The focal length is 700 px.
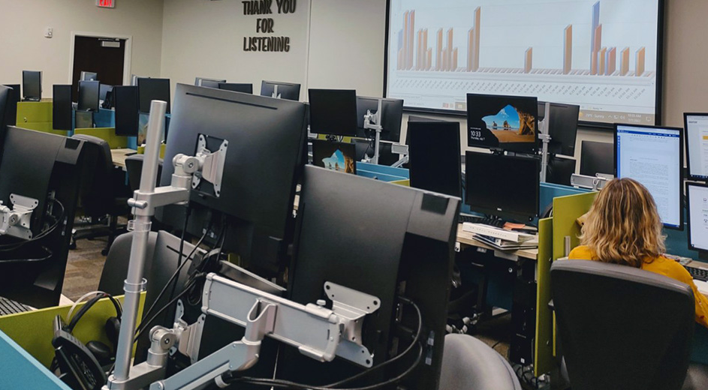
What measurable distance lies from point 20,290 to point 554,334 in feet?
6.89

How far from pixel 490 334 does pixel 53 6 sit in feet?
30.9

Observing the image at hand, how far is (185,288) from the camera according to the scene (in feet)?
4.26

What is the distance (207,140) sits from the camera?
4.34ft

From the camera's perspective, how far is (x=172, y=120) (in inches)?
55.9

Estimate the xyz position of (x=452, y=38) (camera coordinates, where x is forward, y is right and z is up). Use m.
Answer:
(7.21, 1.03, 1.64)

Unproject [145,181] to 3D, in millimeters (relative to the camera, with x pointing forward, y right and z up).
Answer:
(1185, -350, 22)

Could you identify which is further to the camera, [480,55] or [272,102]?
[480,55]

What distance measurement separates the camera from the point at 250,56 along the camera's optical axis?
1015 cm

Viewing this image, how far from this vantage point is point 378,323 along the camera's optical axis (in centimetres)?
104

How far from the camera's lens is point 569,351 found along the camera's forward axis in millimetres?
2044

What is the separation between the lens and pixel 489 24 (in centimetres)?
683

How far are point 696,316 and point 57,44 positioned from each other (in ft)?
35.1

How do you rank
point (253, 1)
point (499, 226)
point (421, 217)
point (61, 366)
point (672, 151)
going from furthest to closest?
point (253, 1) → point (499, 226) → point (672, 151) → point (61, 366) → point (421, 217)

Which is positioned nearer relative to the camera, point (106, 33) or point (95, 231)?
point (95, 231)

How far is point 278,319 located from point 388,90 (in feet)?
22.9

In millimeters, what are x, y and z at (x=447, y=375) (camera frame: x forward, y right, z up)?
(1341, 181, -347)

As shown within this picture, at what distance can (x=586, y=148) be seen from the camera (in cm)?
485

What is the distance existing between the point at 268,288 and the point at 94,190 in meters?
4.46

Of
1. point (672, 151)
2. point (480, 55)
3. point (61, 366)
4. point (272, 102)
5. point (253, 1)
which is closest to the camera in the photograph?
point (272, 102)

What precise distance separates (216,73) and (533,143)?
8008 mm

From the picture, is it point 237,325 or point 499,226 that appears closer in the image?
point 237,325

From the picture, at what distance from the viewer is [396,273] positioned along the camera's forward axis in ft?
3.37
